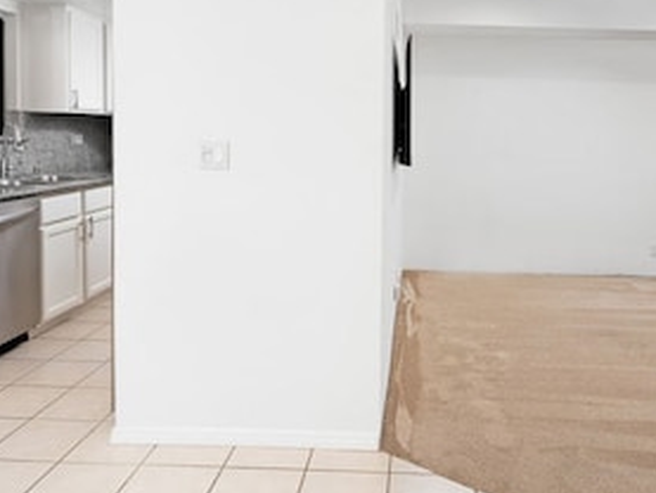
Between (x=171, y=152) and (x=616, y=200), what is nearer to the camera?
(x=171, y=152)

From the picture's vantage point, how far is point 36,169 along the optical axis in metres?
5.33

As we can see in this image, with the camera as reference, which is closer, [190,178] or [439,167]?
[190,178]

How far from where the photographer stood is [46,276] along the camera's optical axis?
14.0 ft

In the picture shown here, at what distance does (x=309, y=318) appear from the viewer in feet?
9.10

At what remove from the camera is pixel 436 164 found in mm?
6034

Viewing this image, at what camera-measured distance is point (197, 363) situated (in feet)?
9.39

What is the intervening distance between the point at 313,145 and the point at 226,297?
0.72 m

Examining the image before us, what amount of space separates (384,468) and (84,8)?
157 inches

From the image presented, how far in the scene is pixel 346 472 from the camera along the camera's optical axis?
8.58 ft

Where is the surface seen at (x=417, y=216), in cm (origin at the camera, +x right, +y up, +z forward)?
(88, 29, 615)

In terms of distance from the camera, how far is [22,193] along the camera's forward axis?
13.1 ft

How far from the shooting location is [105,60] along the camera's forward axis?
5.39 metres

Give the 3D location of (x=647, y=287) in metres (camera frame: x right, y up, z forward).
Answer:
(2.81, -0.36, 5.49)

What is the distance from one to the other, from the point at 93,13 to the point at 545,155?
3.98m

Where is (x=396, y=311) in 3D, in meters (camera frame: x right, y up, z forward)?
(0.50, -0.43, 4.54)

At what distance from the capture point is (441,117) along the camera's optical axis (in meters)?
5.96

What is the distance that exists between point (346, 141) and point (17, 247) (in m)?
2.26

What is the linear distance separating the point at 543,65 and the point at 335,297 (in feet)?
13.4

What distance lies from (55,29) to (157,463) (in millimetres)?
3375

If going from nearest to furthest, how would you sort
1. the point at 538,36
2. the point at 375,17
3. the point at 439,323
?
the point at 375,17
the point at 439,323
the point at 538,36

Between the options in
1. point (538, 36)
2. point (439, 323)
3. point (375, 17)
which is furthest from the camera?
point (538, 36)

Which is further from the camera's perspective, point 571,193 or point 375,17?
point 571,193
